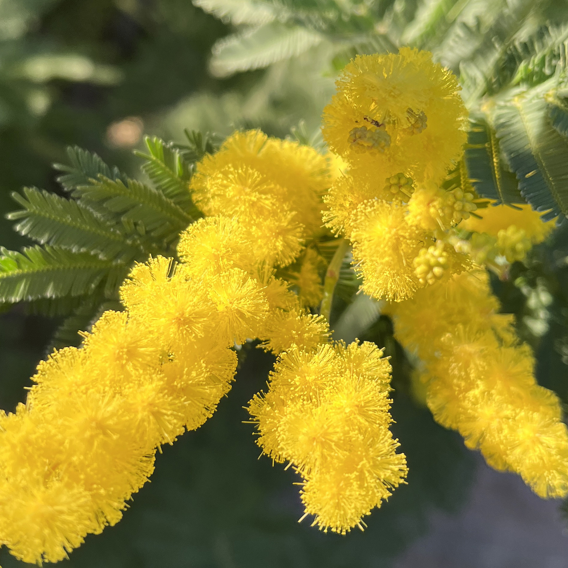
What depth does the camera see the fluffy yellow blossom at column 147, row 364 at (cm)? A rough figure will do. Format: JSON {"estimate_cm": 8}
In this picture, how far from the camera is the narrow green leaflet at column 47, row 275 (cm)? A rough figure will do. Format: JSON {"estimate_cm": 9}
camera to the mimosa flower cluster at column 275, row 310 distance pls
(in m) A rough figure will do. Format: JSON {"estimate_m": 0.08}
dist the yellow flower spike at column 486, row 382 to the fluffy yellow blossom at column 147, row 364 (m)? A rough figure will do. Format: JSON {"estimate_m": 0.04}
